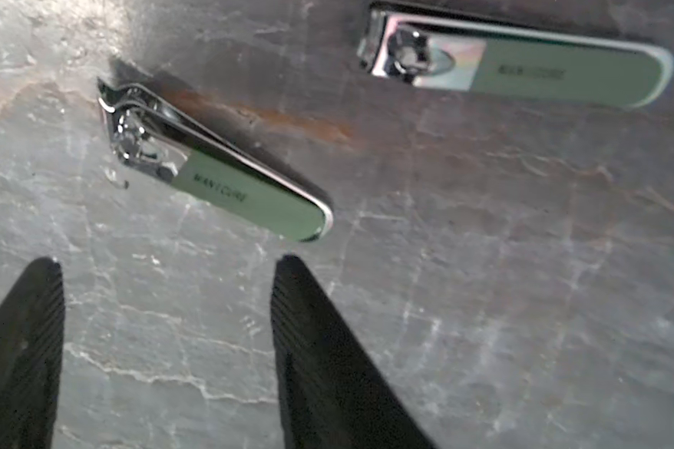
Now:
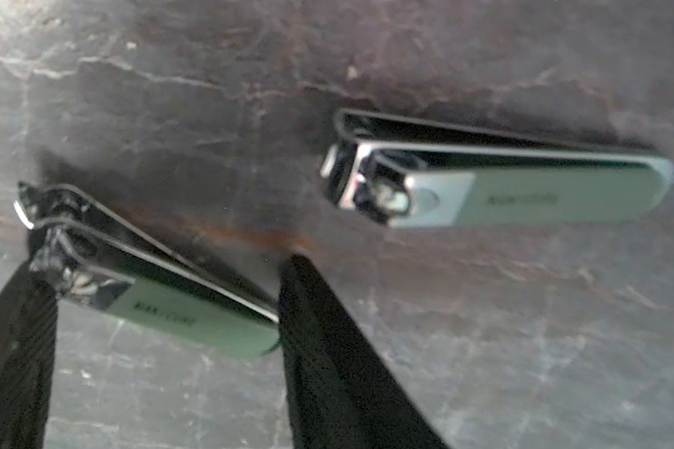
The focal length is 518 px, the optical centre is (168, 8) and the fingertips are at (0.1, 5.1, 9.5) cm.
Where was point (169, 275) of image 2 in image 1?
[230, 153]
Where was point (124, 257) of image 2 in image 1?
[194, 131]
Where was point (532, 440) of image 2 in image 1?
[569, 358]
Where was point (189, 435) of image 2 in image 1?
[244, 332]
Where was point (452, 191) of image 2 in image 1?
[466, 55]
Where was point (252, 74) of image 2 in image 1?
out of view
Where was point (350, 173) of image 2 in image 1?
[380, 46]
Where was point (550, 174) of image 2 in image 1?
[554, 50]
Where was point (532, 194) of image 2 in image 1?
[539, 67]
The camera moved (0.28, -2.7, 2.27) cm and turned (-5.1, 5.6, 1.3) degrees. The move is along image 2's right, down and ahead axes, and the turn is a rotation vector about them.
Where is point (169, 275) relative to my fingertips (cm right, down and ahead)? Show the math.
Same point in image 1: (230, 153)
Lens distortion: small
Corrected for the turn = (230, 153) rotated by (5.1, -5.6, -1.3) degrees = (181, 103)
Disparity in y = 103 − 275 = -172 px
Pixels from centre = 103 − 8 = 95 px
Depth = (focal length × move down − pixels from centre × move ahead) ÷ disparity = (518 × (-2.7) − 95 × 2.27) ÷ (-172) = (-1398.6 − 215.65) ÷ (-172) = -1614.25 ÷ (-172) = 9.4 cm
Right of the camera ≈ 0.0 cm
Down from the camera ≈ 4.5 cm
Offset = (right, down, depth) − fingertips = (0.0, 4.5, 9.4) − (0.1, 5.1, 9.5) = (-0.1, -0.6, -0.1) cm
Between the fingers? yes
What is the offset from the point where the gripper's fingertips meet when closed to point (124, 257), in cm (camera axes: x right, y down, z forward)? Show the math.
Same point in image 1: (194, 131)
Lens distortion: small
Corrected for the turn = (194, 131) rotated by (5.1, -5.6, -1.3) degrees = (146, 83)
Disparity in y = 83 − 257 = -174 px
Pixels from centre = 83 − 8 = 75 px
Depth = (focal length × move down − pixels from centre × move ahead) ÷ disparity = (518 × (-2.7) − 75 × 2.27) ÷ (-174) = (-1398.6 − 170.25) ÷ (-174) = -1568.85 ÷ (-174) = 9.0 cm
Right of the camera ≈ -0.8 cm
Down from the camera ≈ 4.1 cm
Offset = (right, down, depth) − fingertips = (-0.8, 4.1, 9.0) − (0.1, 5.1, 9.5) = (-0.9, -1.0, -0.5) cm
Between the fingers? maybe
